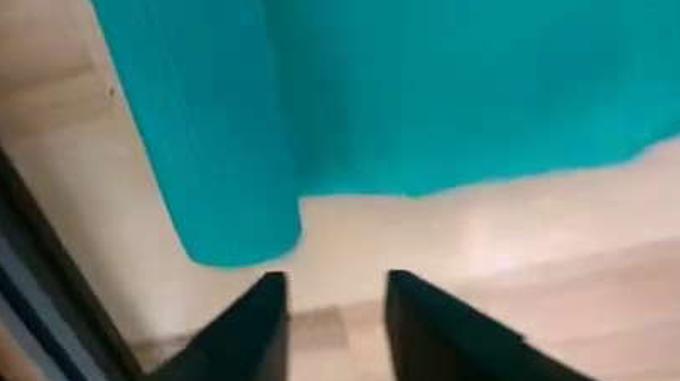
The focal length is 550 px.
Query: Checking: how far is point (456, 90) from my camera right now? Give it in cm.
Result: 14.6 cm.
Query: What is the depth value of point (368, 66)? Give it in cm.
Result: 13.9 cm.
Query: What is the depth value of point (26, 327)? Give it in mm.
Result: 155 mm.
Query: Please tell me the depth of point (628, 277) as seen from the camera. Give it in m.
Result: 0.192 m.
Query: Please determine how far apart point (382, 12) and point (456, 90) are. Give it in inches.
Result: 1.1 in.
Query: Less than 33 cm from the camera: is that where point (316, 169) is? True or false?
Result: True.
